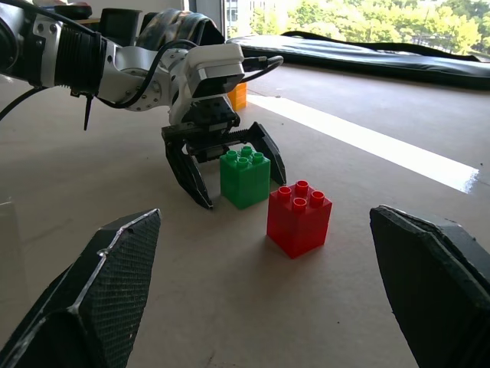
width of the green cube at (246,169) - 4.0 centimetres
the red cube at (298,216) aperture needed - 4.0 centimetres
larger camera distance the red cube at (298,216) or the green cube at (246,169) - the green cube
